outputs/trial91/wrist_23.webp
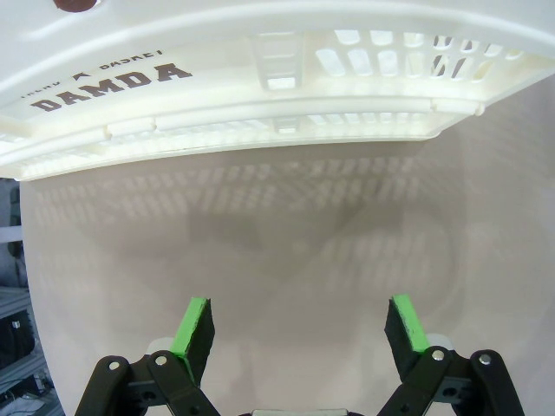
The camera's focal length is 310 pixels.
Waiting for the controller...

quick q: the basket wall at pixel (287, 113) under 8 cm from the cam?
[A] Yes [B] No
[B] No
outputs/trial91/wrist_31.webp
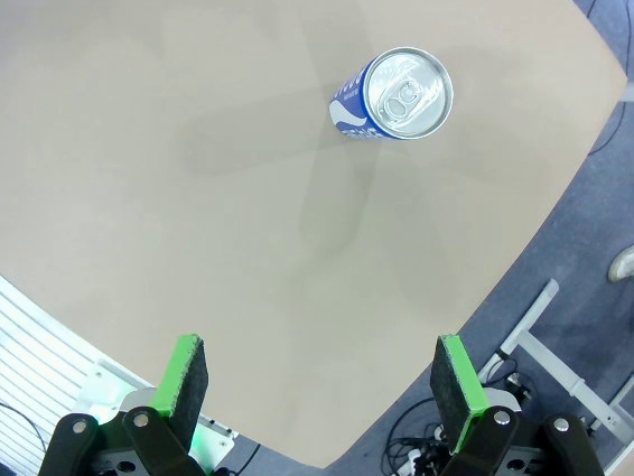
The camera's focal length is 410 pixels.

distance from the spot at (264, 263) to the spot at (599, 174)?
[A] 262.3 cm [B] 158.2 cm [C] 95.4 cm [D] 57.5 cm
[B] 158.2 cm
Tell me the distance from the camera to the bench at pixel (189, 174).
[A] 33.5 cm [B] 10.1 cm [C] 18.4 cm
[A] 33.5 cm
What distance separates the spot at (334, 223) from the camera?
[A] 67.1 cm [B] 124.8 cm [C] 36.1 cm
[C] 36.1 cm
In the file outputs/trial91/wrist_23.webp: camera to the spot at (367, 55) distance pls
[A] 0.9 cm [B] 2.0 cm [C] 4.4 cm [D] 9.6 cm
[D] 9.6 cm
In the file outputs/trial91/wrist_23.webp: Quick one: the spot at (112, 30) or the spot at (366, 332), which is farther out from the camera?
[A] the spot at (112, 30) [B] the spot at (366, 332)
[B] the spot at (366, 332)
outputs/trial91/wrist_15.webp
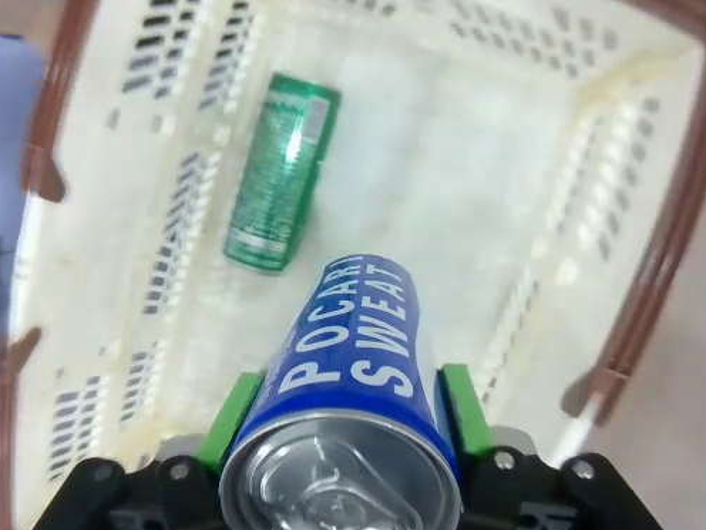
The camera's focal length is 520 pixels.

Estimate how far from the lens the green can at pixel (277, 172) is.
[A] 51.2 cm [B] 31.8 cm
[B] 31.8 cm
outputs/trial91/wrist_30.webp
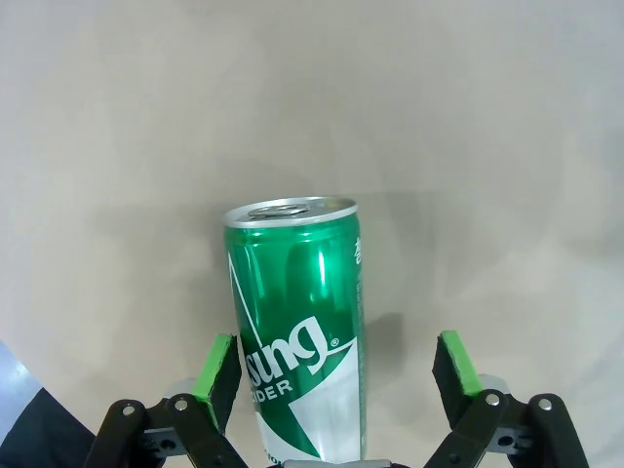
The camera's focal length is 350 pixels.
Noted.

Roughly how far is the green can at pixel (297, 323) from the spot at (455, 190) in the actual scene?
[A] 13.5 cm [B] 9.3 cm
[B] 9.3 cm
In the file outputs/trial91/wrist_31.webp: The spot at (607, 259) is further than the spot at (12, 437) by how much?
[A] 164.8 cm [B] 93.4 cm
[B] 93.4 cm
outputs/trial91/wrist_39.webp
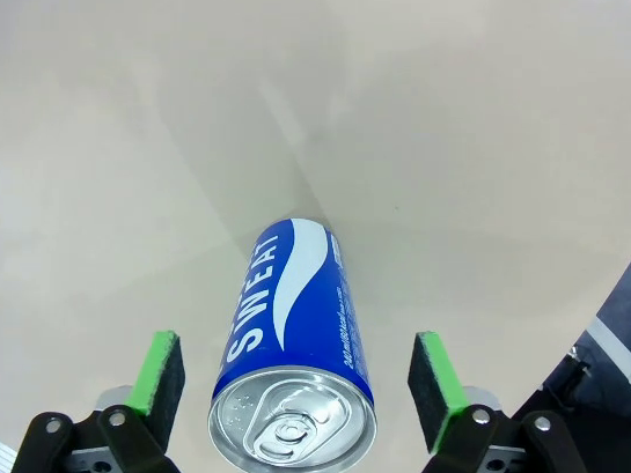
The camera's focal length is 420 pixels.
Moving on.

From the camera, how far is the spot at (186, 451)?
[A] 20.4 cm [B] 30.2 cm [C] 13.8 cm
[B] 30.2 cm
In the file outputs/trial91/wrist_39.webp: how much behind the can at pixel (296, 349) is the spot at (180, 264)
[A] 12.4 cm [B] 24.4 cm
[A] 12.4 cm
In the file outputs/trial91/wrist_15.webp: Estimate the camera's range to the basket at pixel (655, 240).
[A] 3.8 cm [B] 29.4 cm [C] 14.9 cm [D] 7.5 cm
[C] 14.9 cm
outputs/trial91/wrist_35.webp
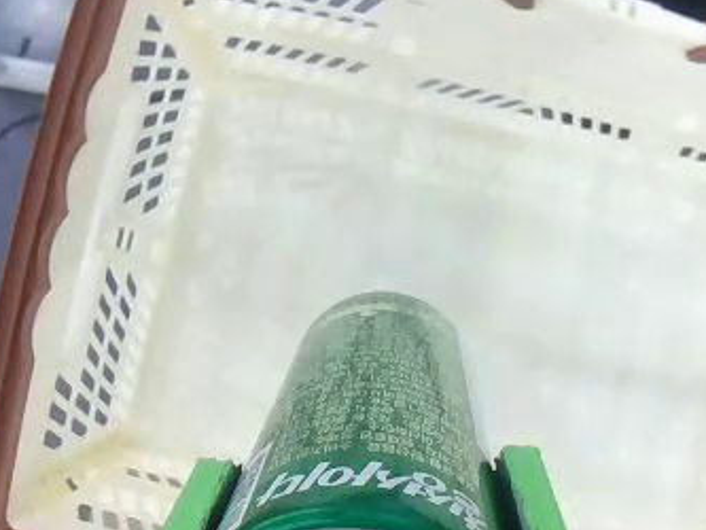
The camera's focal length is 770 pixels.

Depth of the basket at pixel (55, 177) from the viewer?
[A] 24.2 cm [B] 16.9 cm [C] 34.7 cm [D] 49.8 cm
[A] 24.2 cm
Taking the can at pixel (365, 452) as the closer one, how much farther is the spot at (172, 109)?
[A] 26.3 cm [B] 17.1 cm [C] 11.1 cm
[A] 26.3 cm
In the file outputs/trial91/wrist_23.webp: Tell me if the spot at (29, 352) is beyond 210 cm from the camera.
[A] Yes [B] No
[B] No
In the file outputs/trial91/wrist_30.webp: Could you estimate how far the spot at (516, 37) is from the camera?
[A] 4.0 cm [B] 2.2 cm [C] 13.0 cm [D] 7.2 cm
[C] 13.0 cm
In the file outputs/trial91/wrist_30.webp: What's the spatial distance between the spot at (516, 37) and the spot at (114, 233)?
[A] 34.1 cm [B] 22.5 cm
[B] 22.5 cm
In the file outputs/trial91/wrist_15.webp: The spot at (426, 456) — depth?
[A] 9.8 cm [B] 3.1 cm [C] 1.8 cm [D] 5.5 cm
[A] 9.8 cm
